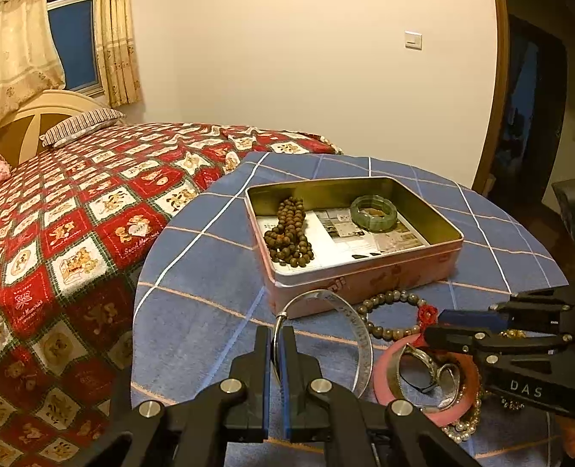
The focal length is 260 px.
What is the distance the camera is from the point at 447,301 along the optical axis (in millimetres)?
216

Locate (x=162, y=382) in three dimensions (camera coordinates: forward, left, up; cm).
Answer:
(13.5, 8.1, -9.4)

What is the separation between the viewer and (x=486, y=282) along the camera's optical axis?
23.6 cm

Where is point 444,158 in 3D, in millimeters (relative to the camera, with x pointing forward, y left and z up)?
(1198, -846, 428)

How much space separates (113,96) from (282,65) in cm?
135.2

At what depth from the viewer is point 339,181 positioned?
0.32 metres

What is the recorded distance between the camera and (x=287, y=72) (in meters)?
1.47

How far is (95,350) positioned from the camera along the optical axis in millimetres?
276

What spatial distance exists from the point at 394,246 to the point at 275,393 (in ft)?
0.69

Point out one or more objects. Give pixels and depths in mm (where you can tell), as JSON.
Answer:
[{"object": "red patterned quilt", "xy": [56, 237], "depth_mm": 289}, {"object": "blue checked cloth", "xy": [201, 313], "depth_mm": 192}, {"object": "pink tin", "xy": [376, 266], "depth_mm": 197}, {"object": "silver bangle", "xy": [354, 330]}]

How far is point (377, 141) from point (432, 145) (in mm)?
327

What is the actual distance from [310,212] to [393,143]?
125.7 centimetres

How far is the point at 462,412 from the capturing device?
11.2cm

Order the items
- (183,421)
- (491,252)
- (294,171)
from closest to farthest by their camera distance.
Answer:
1. (183,421)
2. (491,252)
3. (294,171)

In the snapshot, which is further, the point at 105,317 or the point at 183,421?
the point at 105,317

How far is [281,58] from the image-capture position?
142.8 cm

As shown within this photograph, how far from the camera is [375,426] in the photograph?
0.06 meters

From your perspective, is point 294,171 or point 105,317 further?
point 294,171
